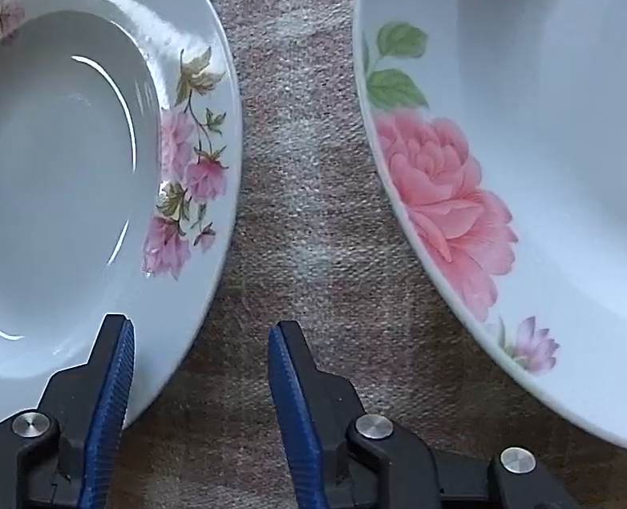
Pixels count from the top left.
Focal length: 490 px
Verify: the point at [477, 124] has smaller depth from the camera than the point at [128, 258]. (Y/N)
Y
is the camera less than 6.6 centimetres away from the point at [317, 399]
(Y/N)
N
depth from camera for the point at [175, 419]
15.1 centimetres
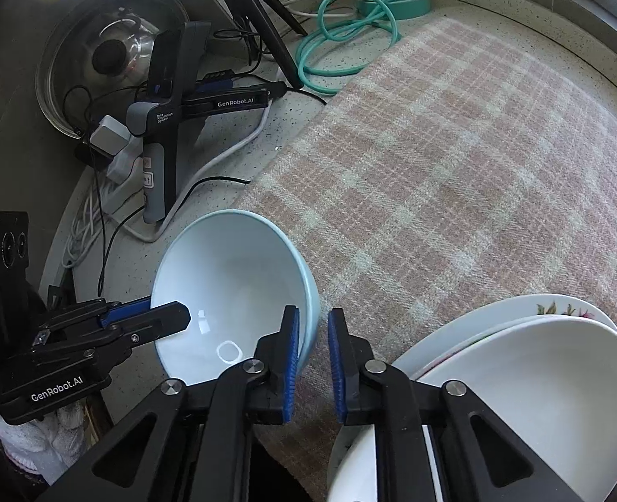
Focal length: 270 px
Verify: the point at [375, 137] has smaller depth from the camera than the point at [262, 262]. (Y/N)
N
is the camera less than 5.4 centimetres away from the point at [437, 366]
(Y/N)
N
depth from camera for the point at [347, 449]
11.3 centimetres
